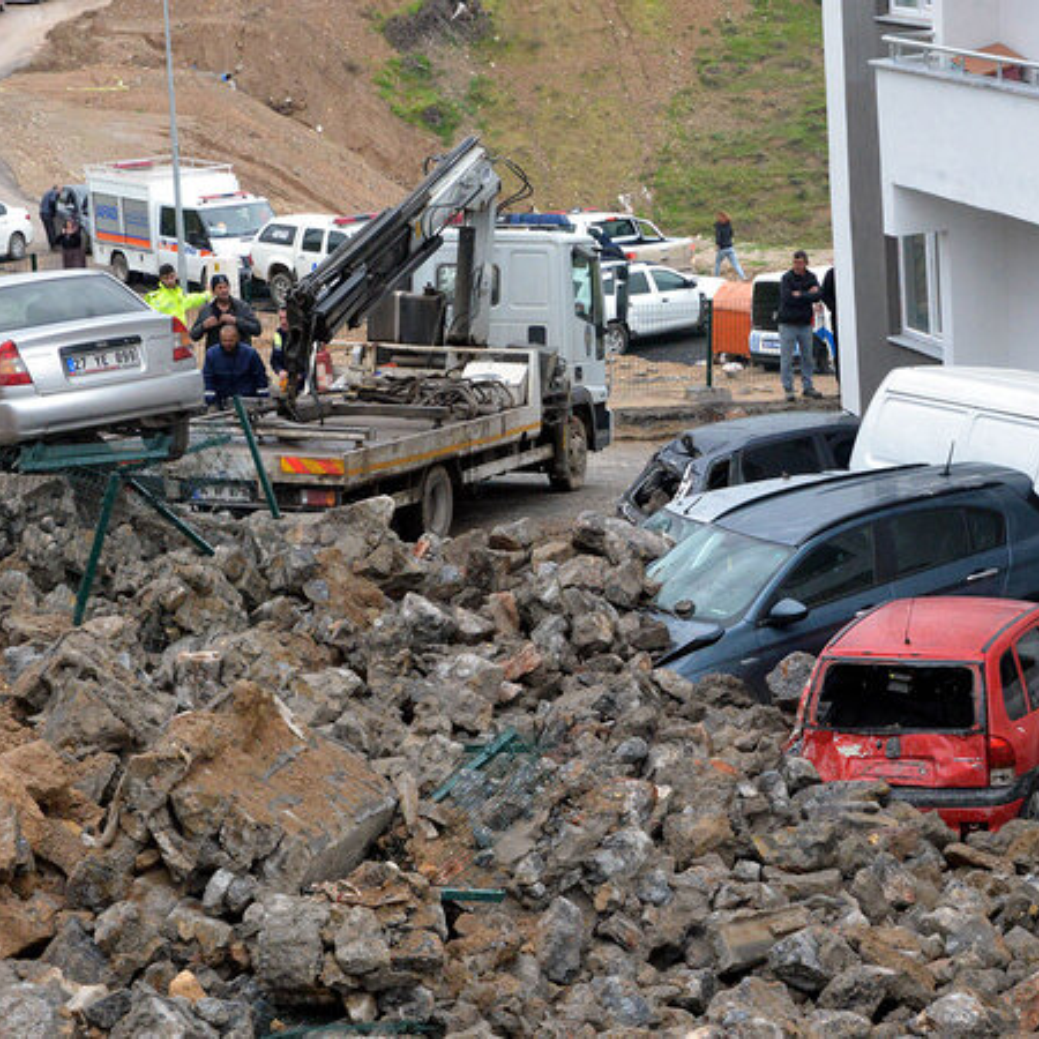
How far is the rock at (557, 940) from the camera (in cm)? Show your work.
Opposite edges: (565, 897), (557, 984)
True size ≈ 38.5 cm
Apparent size = sqrt((565 - 557)^2 + (984 - 897)^2) = 87 px
Focal length ≈ 2090 px
Distance = focal length * true size / apparent size = 2090 * 38.5 / 87 = 924.9 cm
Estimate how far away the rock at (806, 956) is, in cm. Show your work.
Opposite edges: (781, 981), (839, 933)
True size ≈ 32.4 cm
Apparent size = sqrt((839 - 781)^2 + (981 - 933)^2) = 75 px
Distance = focal length * true size / apparent size = 2090 * 32.4 / 75 = 902.9 cm
